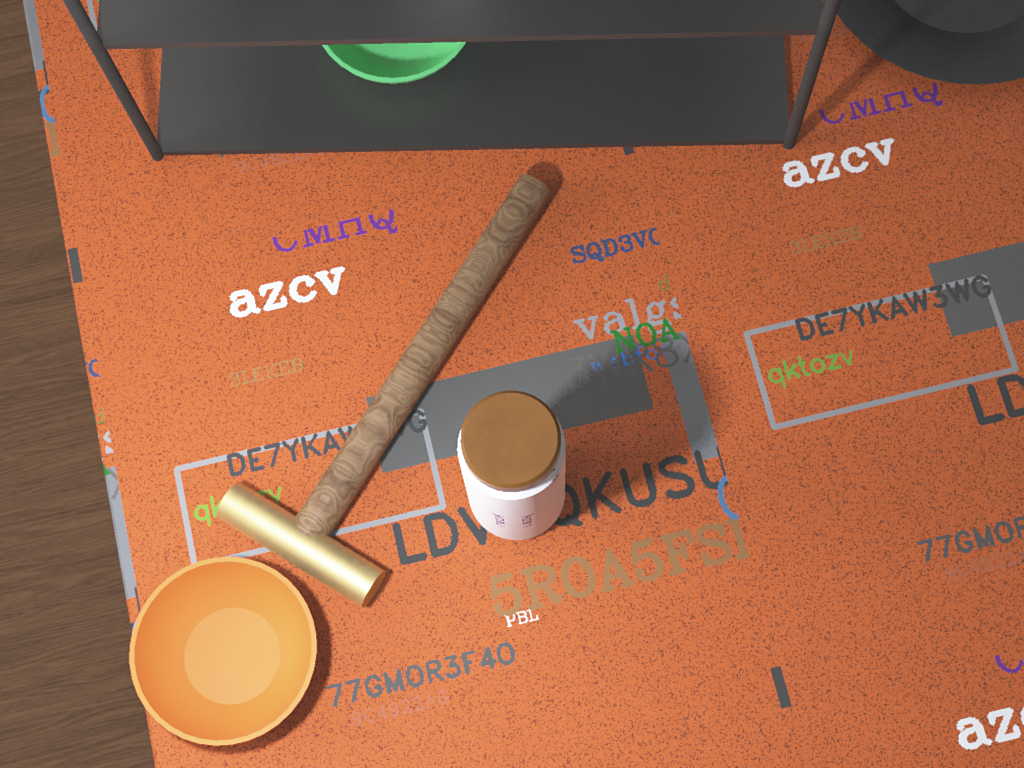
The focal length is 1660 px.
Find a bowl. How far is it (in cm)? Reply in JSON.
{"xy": [223, 651], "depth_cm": 104.0}
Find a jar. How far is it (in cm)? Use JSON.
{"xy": [513, 464], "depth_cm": 92.5}
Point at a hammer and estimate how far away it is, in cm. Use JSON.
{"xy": [383, 417], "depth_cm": 105.8}
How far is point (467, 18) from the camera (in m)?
0.988
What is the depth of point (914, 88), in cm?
114.0
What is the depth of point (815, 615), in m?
1.040
